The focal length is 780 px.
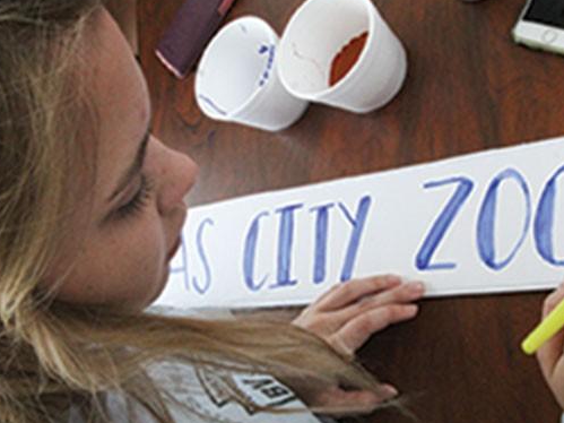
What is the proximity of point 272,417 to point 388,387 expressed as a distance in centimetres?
9

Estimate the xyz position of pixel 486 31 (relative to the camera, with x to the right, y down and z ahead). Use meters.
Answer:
(0.15, -0.13, 0.57)

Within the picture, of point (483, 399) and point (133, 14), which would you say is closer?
point (483, 399)

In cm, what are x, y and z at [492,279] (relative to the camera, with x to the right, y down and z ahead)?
(14, 5, 53)

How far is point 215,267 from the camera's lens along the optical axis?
706 millimetres

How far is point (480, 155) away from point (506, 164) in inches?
0.8

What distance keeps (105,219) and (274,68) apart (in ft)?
0.75

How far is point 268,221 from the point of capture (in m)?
0.67

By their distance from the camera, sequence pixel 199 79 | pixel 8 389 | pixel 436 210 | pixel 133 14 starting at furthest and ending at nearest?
pixel 133 14 → pixel 199 79 → pixel 436 210 → pixel 8 389

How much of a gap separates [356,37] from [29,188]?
306 mm

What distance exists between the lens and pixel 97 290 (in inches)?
18.9

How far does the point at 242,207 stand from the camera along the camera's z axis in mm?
687

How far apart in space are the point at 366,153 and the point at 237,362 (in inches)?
7.6

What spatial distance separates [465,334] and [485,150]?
129mm

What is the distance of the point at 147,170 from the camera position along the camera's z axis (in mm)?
521

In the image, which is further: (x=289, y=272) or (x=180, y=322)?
(x=289, y=272)

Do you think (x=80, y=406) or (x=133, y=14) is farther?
(x=133, y=14)

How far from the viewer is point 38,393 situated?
467 mm

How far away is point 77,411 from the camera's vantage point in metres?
0.51

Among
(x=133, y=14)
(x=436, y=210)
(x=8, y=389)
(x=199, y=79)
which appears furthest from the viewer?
(x=133, y=14)

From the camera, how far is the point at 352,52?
62 cm

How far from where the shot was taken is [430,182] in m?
0.58

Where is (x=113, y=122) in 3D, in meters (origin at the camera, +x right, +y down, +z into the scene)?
(-0.10, -0.05, 0.45)
